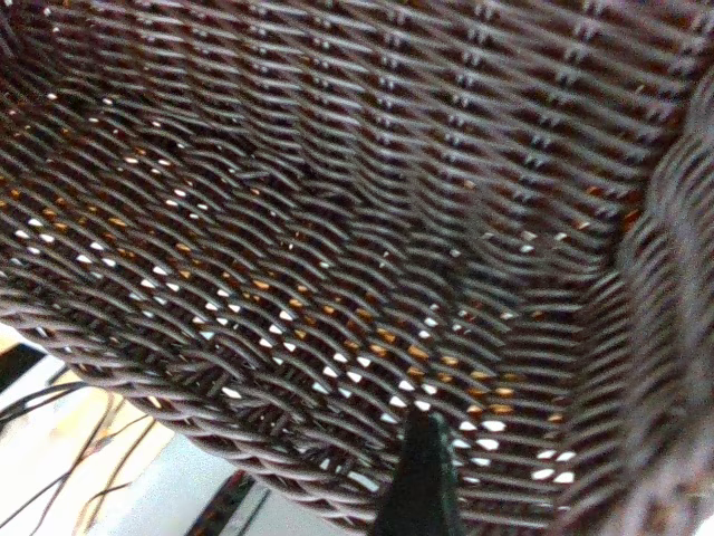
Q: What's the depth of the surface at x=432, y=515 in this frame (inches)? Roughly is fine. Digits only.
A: 4
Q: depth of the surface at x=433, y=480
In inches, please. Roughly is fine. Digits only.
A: 4
